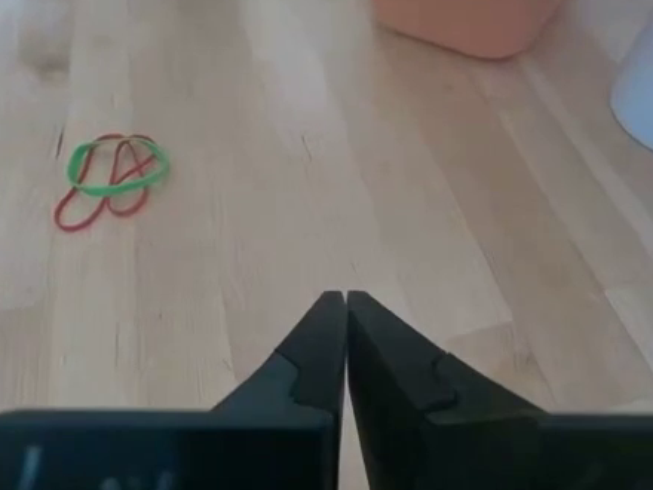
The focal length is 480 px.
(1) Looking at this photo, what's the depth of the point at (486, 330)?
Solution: 24.0 cm.
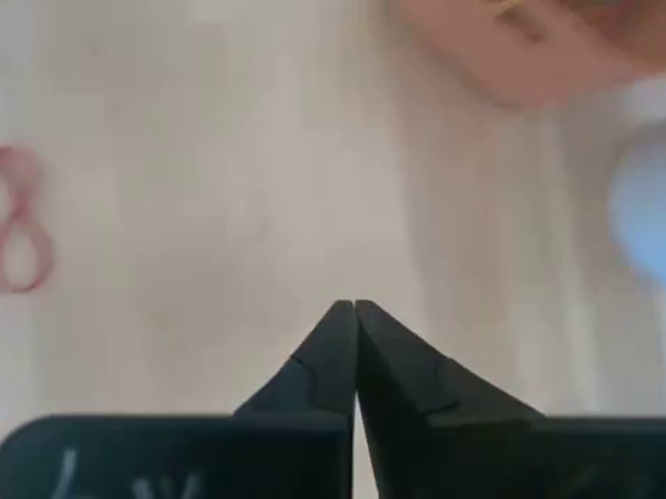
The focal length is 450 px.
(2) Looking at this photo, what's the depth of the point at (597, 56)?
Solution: 17.6 cm.
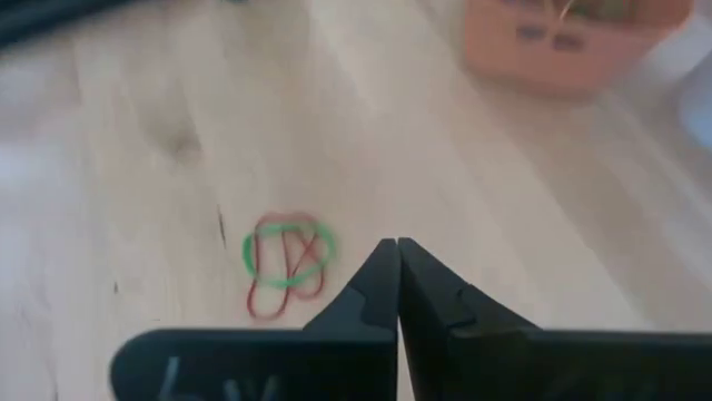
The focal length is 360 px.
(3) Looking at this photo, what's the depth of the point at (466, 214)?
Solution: 27.0 cm.
